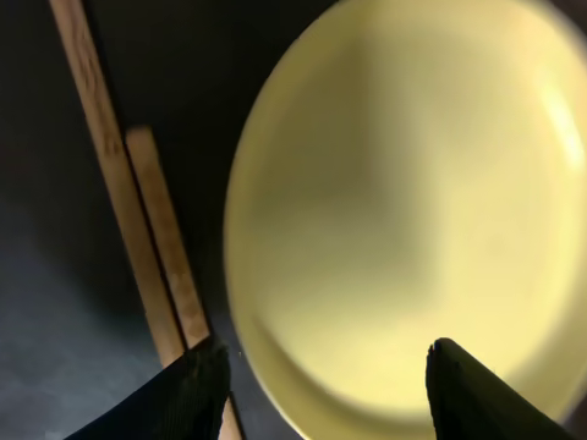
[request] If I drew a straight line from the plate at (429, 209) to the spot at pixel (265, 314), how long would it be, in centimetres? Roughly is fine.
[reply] Approximately 7 cm.
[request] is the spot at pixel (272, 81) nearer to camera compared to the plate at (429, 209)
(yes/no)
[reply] Yes.
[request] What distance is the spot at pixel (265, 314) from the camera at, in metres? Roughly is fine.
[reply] The camera is 0.13 m from the spot at pixel (265, 314).
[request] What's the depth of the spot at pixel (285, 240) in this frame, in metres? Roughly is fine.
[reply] Roughly 0.13 m.
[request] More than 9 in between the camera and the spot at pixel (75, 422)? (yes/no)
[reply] No.
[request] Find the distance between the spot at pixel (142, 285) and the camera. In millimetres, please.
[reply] It's about 125 mm away.
